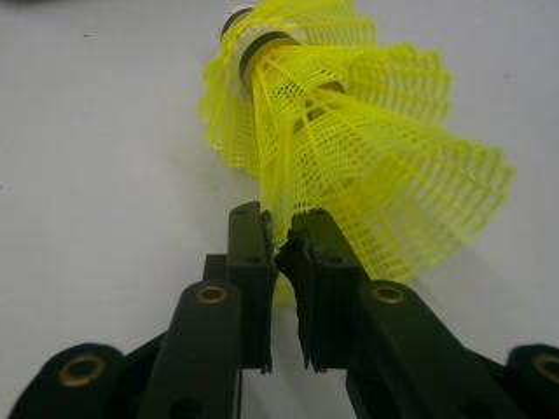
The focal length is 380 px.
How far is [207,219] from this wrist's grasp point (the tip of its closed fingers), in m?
0.032

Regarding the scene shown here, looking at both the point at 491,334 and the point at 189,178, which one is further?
the point at 189,178

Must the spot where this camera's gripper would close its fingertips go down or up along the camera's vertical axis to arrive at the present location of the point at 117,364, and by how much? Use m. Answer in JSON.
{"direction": "down", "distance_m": 0.017}

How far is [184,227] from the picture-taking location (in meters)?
0.131

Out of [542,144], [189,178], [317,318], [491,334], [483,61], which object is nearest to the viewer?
[317,318]

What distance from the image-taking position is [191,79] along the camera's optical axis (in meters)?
0.173

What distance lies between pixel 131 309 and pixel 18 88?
0.406 ft

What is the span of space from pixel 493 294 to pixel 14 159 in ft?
0.591

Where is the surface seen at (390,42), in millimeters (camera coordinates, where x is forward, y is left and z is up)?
(199, -56, 85)

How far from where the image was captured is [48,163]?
14.1 cm

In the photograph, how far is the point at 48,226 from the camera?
0.416ft

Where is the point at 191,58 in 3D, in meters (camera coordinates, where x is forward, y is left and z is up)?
(0.182, 0.043, 0.074)

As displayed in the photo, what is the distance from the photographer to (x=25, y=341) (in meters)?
0.106

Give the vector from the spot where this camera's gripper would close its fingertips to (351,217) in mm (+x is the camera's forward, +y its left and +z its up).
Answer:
(7, -24, 4)

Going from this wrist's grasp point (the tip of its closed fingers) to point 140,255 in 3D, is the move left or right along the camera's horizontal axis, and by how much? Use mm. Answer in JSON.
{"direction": "left", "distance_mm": 45}

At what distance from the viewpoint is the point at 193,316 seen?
0.205 ft

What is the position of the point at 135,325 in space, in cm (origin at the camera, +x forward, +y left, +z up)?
(11.2, 4.4, -3.5)

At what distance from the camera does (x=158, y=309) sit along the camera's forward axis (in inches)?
4.53

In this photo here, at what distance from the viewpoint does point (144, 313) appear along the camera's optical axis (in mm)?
114

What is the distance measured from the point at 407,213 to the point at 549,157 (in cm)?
8.1

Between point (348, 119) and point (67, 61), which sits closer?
point (348, 119)

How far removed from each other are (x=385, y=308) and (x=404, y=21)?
7.55 inches

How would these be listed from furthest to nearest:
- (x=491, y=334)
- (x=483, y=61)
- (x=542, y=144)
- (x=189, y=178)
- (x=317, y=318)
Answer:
1. (x=483, y=61)
2. (x=542, y=144)
3. (x=189, y=178)
4. (x=491, y=334)
5. (x=317, y=318)

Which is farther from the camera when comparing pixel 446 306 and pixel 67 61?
pixel 67 61

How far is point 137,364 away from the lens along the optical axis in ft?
0.196

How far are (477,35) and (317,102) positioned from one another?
0.525 feet

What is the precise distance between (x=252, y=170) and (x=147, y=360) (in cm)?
9.1
